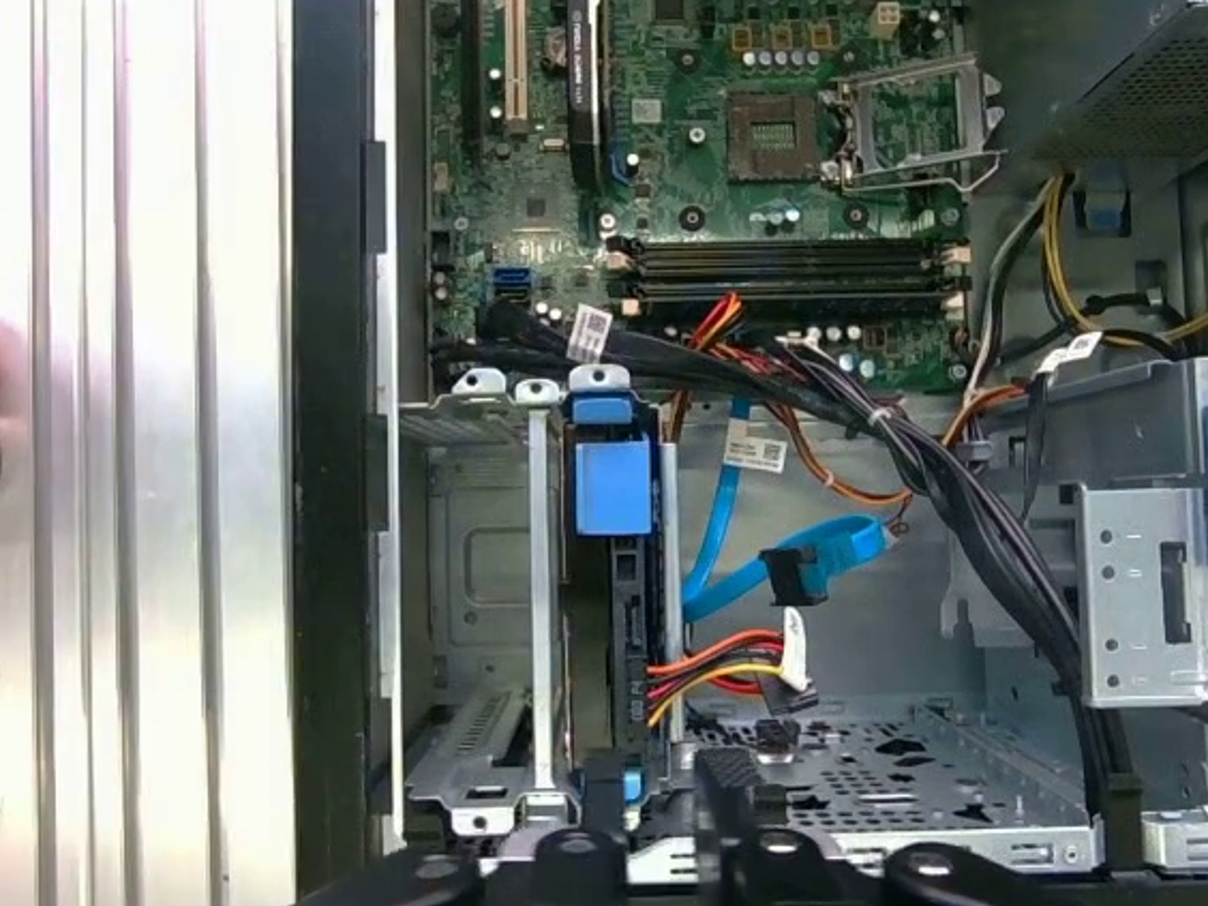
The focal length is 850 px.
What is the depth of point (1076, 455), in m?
0.30
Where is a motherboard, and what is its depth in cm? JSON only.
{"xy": [682, 121], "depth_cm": 39.1}
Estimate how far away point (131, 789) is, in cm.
39.4
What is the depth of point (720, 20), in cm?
39.4
